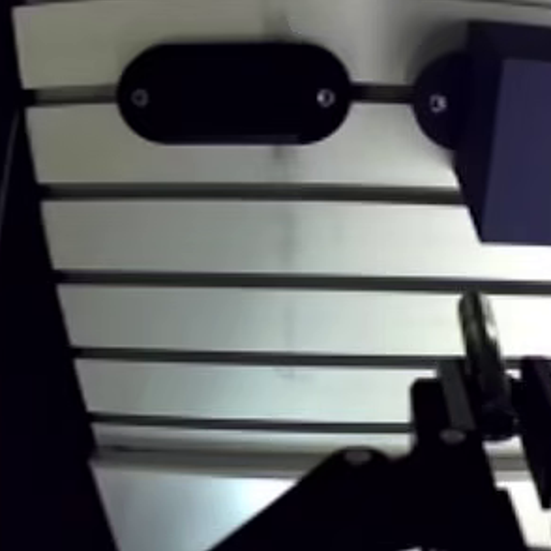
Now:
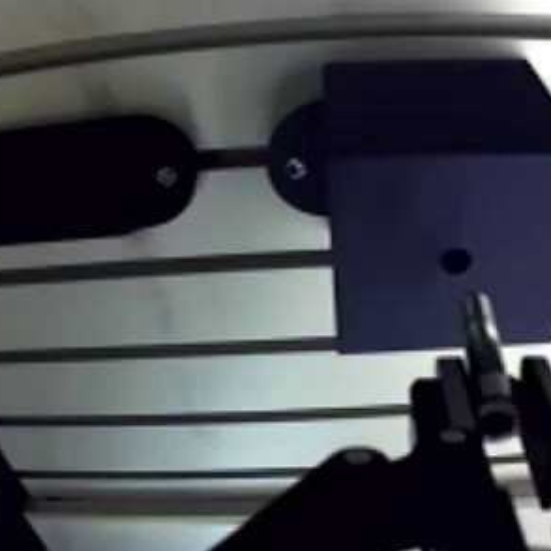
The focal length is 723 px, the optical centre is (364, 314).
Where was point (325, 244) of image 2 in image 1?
[451, 182]
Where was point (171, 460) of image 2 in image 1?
[256, 406]
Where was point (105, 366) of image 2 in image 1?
[216, 294]
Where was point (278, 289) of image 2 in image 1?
[399, 225]
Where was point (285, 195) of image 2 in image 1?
[426, 128]
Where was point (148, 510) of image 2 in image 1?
[220, 464]
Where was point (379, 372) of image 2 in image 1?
hidden
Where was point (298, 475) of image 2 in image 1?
[376, 432]
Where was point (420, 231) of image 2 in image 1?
out of view
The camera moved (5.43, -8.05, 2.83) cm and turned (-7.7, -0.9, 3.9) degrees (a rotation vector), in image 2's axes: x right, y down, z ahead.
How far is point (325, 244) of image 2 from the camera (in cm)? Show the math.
Match in image 1: (451, 182)
Lens distortion: small
Without the rotation = (451, 182) rotated by (7.7, 0.9, -3.9) degrees = (453, 72)
Parallax in y = 72 − 244 = -172 px
Pixels from centre = 72 − 314 = -242 px
Depth = (focal length × move down − pixels from centre × move ahead) / parallax = (723 × (-8.05) − (-242) × 2.83) / (-172) = (-5820.15 − (-684.86)) / (-172) = -5135.29 / (-172) = 29.9 cm
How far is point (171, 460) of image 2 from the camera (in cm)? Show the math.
Match in image 1: (256, 406)
Lens distortion: too large to triangulate
Estimated depth ≈ 38.9 cm
